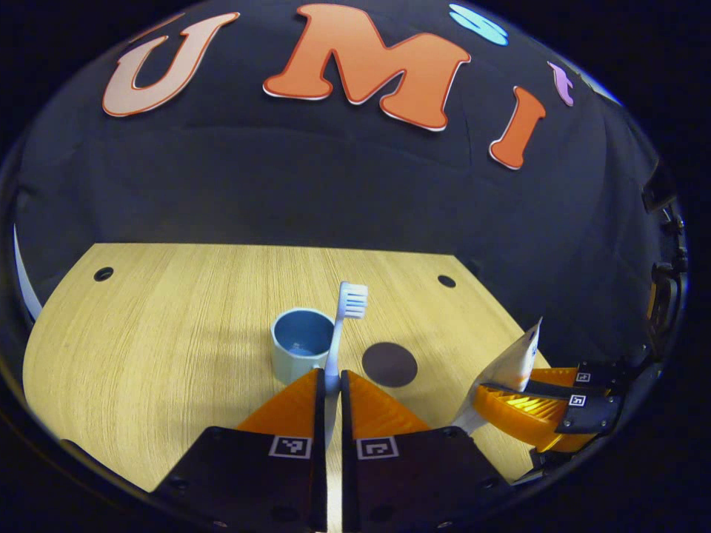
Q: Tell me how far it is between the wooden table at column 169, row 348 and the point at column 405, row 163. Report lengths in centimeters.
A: ~58.6cm
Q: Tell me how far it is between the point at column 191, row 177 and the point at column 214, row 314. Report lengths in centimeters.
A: ~31.0cm
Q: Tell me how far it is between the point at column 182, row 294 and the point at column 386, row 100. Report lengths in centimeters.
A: ~58.0cm
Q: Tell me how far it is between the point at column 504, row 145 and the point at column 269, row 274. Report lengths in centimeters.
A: ~71.1cm
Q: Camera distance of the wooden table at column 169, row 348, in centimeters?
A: ~25.0cm
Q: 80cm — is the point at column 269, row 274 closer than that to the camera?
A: yes
